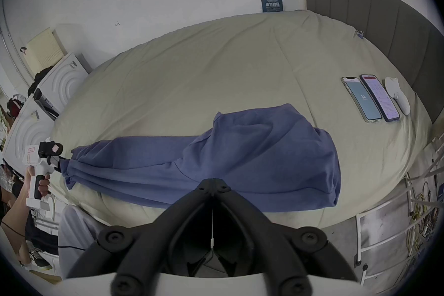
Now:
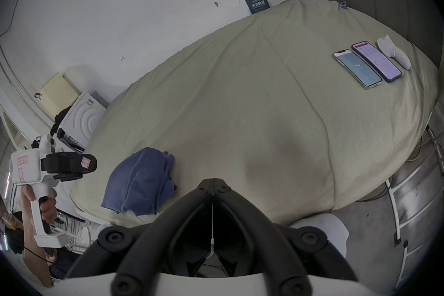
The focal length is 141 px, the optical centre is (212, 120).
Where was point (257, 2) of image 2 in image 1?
[271, 3]
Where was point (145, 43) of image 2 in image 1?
[145, 14]
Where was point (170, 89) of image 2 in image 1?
[162, 67]
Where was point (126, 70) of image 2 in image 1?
[118, 37]
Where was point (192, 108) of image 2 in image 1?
[185, 93]
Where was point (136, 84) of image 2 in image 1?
[125, 53]
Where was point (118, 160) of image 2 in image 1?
[92, 135]
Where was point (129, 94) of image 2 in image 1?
[115, 63]
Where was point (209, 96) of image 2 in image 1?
[207, 85]
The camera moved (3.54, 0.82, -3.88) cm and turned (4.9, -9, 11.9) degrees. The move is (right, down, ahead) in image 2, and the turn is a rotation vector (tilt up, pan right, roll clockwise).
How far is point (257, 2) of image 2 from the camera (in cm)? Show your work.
In image 1: (271, 3)
Lens distortion: too large to triangulate
Estimated depth ≈ 84.4 cm
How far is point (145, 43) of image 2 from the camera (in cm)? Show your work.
In image 1: (145, 14)
Lens distortion: too large to triangulate
Estimated depth ≈ 104.6 cm
